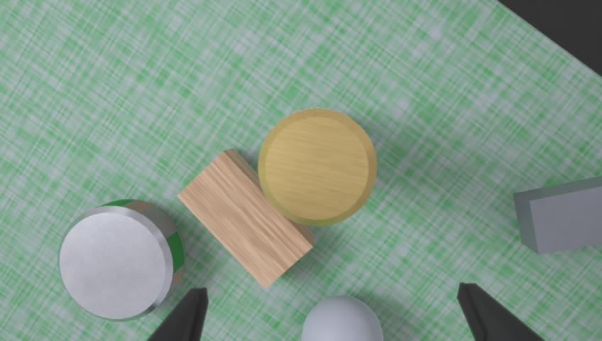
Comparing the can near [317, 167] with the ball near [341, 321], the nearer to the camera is the can.
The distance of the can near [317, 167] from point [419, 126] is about 151 millimeters.
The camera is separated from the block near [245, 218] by 307 millimeters.
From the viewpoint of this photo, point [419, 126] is 321 millimeters away.
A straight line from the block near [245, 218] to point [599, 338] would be 273 millimeters long.
